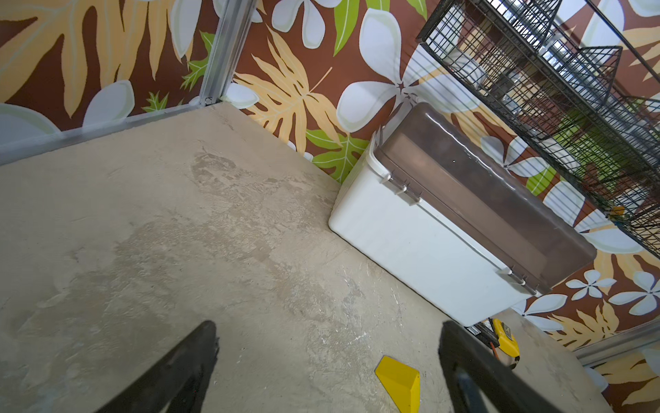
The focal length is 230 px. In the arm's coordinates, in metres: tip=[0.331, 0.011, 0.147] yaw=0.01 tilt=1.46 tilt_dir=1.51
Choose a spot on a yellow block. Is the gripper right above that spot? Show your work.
Yellow block: pixel (399, 377)
Going straight down, the gripper lands: below the picture
Offset right in the picture ≈ 0.169 m
Offset up in the picture ≈ 0.057 m
Picture right, in the arm's axes = (cos(yaw), sin(yaw)) = (cos(0.01), sin(0.01)) = (1.000, 0.010)
Picture up, in the arm's axes = (-sin(yaw), cos(yaw)) = (-0.010, 1.000)
Move = offset right × picture right + offset up × picture up = 0.169 × (1.000, 0.010) + 0.057 × (-0.010, 1.000) = (0.168, 0.059) m
Goal = tip + move = (0.331, 0.011) + (0.168, 0.059) = (0.499, 0.070) m
Length of the move = √(0.168² + 0.059²) = 0.178 m
Lined up (within 0.02 m)? 0.178 ≥ 0.02, so no
